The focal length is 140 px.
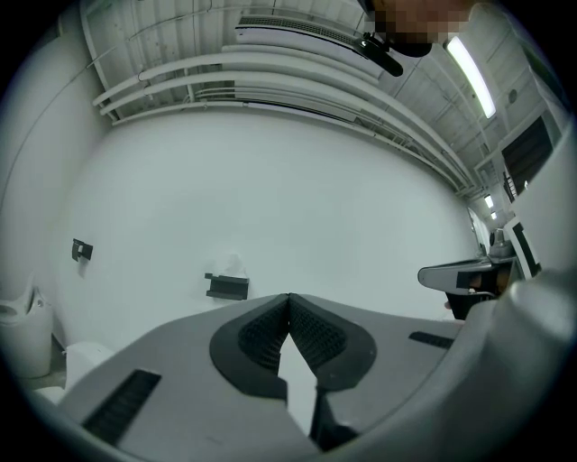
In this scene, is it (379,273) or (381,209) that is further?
(381,209)

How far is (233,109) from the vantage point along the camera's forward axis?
1.059 metres

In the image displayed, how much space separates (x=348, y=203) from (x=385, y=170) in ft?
2.483

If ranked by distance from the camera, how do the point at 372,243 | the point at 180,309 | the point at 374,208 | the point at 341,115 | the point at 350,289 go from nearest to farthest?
1. the point at 180,309
2. the point at 350,289
3. the point at 372,243
4. the point at 374,208
5. the point at 341,115

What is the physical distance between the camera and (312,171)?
88.7cm

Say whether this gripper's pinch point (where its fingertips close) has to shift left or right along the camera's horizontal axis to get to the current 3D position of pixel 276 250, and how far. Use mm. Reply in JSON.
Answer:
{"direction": "left", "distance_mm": 62}

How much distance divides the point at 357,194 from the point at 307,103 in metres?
1.071

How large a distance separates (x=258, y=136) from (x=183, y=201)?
0.732 metres

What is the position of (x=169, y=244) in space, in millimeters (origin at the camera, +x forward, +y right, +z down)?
(562, -602, 77)

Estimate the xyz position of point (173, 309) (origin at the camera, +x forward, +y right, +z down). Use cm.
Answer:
(46.6, -52.9, 37.7)

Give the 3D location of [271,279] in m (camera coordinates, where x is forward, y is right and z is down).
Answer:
(0.605, -0.072, 0.233)

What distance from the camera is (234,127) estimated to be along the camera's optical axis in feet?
3.094

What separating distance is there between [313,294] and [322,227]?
35.7 centimetres

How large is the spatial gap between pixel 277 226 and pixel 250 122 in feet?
3.350

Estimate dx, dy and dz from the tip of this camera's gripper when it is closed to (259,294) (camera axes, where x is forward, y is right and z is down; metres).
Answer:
(0.461, -0.135, 0.242)

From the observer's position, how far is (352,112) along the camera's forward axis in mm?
1088

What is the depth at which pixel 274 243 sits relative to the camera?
0.667 metres

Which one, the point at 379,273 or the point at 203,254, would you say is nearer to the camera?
the point at 203,254

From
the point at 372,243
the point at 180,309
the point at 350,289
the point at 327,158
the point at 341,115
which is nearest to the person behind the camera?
the point at 180,309

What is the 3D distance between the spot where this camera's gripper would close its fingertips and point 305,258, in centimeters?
57.0

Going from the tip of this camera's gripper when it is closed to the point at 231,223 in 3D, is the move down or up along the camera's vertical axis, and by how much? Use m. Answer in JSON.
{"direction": "up", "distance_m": 0.083}

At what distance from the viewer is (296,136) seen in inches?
39.97

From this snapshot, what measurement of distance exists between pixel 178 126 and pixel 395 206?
2056mm

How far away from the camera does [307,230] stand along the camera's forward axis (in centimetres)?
72.3

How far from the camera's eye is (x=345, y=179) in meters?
0.928

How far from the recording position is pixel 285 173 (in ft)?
2.748

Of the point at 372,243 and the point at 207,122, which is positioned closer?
the point at 372,243
